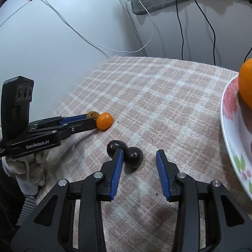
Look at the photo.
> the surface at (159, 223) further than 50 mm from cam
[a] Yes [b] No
[a] Yes
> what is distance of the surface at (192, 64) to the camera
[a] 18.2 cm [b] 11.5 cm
[a] 18.2 cm
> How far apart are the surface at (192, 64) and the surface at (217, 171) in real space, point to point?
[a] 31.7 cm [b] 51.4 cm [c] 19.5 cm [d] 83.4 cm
[c] 19.5 cm
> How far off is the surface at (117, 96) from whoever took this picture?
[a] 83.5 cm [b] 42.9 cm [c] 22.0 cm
[c] 22.0 cm
